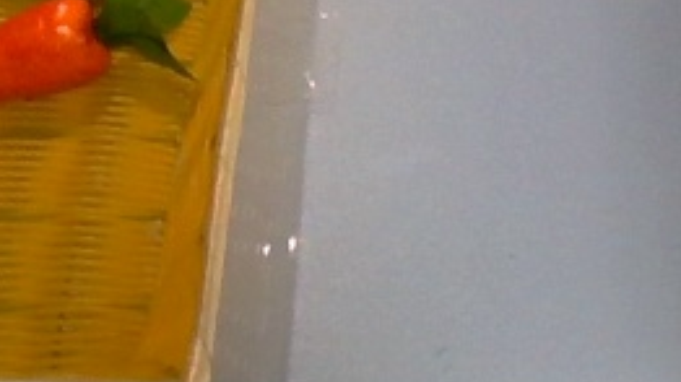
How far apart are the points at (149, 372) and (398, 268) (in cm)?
12.7
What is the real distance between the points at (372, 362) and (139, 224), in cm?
12.5
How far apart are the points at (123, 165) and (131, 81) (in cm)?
4.2
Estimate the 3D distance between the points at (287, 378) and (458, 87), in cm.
17.0
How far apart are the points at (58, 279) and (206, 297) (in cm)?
11.1
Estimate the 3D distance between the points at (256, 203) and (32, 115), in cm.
12.5
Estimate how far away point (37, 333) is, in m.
0.424
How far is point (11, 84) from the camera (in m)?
0.488
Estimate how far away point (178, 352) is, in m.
0.363
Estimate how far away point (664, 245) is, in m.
0.463
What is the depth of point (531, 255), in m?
0.459
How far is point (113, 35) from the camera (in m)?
0.494
